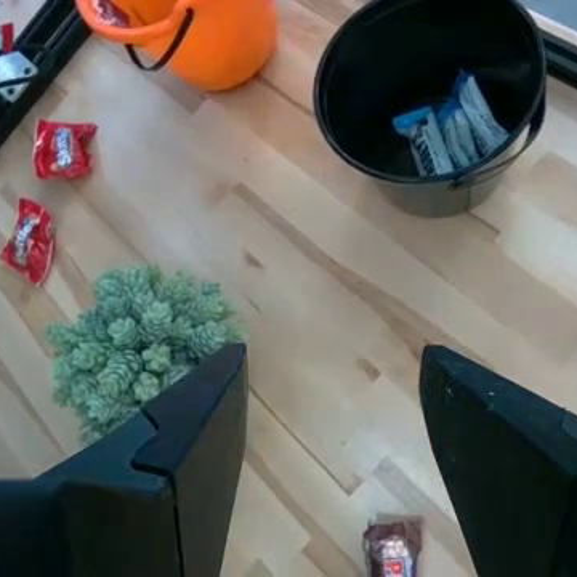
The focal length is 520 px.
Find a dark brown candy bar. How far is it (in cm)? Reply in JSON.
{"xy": [391, 539], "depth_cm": 36.5}
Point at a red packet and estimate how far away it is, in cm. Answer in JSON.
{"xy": [29, 249], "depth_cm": 55.0}
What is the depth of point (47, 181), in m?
0.587
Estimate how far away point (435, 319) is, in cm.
40.9
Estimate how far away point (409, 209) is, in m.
0.419
